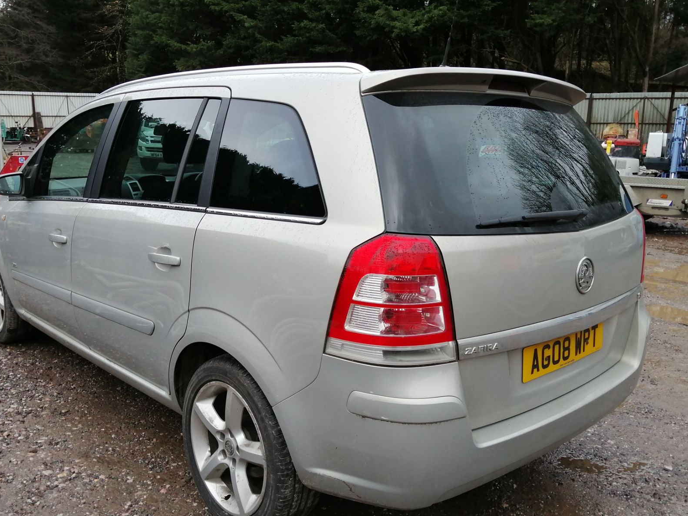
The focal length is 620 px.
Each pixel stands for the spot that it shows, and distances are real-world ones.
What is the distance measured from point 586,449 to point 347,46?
25375 mm

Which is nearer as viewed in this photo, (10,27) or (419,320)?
(419,320)

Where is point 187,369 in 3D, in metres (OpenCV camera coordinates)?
(-0.69, 0.49, 2.71)

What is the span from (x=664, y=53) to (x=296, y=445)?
33.3 metres

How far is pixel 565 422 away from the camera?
7.57 ft

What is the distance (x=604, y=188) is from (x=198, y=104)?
1799 millimetres

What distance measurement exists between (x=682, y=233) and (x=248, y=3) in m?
22.5

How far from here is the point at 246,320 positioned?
88.5 inches

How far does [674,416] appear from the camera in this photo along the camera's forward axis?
3680mm

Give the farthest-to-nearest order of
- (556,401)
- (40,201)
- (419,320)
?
(40,201)
(556,401)
(419,320)

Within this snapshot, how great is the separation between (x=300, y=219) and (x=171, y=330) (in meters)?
0.87

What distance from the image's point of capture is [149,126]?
121 inches

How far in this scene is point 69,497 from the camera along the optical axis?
2723 millimetres

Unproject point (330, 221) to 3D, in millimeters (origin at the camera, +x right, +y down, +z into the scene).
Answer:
(-44, -120, 2072)

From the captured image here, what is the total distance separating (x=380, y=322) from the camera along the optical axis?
192 cm

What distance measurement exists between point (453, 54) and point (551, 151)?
86.4 ft

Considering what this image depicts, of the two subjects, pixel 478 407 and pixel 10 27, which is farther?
pixel 10 27

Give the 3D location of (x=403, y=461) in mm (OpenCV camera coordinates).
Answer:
(185, 632, 1928)

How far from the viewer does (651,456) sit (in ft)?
10.6

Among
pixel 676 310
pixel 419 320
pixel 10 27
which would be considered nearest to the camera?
pixel 419 320

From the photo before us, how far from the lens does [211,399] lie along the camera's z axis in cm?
255

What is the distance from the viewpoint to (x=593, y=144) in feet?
9.20

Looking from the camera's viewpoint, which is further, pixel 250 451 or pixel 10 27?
pixel 10 27
